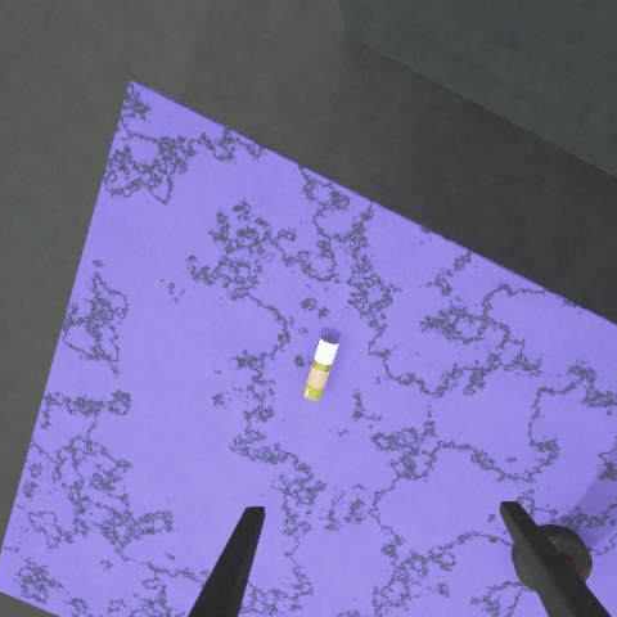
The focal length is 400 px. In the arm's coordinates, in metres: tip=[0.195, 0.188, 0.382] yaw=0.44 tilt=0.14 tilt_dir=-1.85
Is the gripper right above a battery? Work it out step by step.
Battery: pixel (320, 368)
Spot straight below the gripper: (386, 303)
Offset right in the picture ≈ -0.070 m
Offset up in the picture ≈ -0.067 m
Picture right, in the arm's axes = (cos(yaw), sin(yaw)) = (cos(0.44), sin(0.44)) = (0.905, 0.426)
Picture up, in the arm's axes = (-sin(yaw), cos(yaw)) = (-0.426, 0.905)
Move = offset right × picture right + offset up × picture up = -0.070 × (0.905, 0.426) + (-0.067) × (-0.426, 0.905) = (-0.035, -0.090) m
New position = tip + move = (0.195, 0.188) + (-0.035, -0.090) = (0.160, 0.098) m
Distance to move = √((-0.035)² + (-0.090)²) = 0.097 m
Lined up (within 0.02 m)? 0.097 ≥ 0.02, so no
